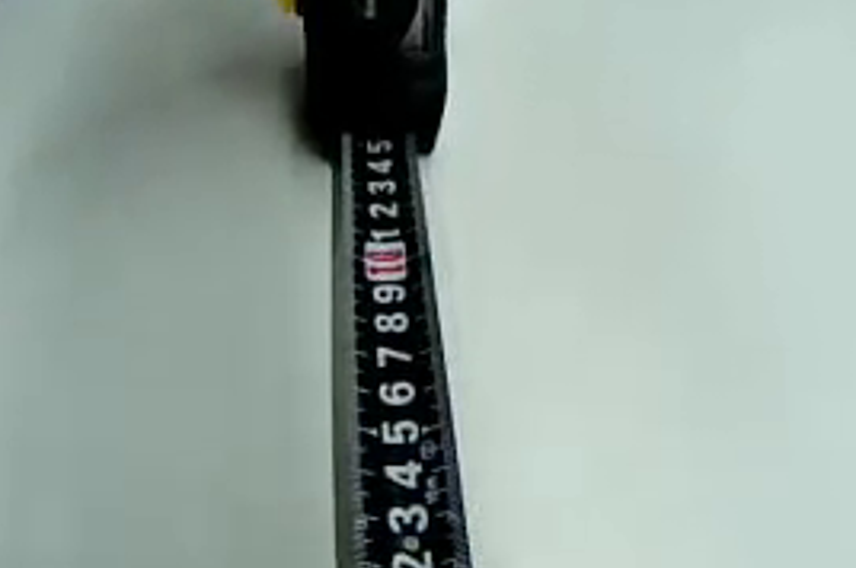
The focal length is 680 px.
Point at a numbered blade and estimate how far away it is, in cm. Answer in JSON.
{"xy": [404, 508], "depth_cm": 13.4}
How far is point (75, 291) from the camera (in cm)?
18.8
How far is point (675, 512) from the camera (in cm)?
14.4
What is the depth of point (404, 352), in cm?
16.0
